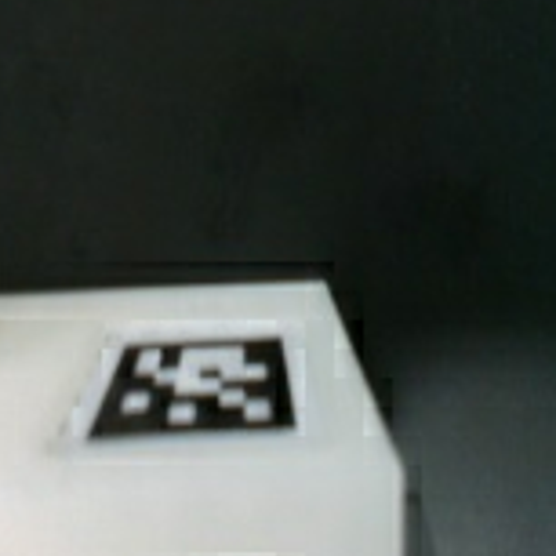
Question: Guess how far the point at (477, 99) is from the lens. Round it.
Answer: Looks like 8 cm.

Question: What is the distance between the camera and the point at (423, 357)? Round it.
Answer: It's roughly 9 cm from the lens.

Question: i need the depth for the point at (426, 45)
Round it.
Answer: Depth: 8 cm.

Question: Range to the point at (45, 212)? Round it.
Answer: Approximately 9 cm.

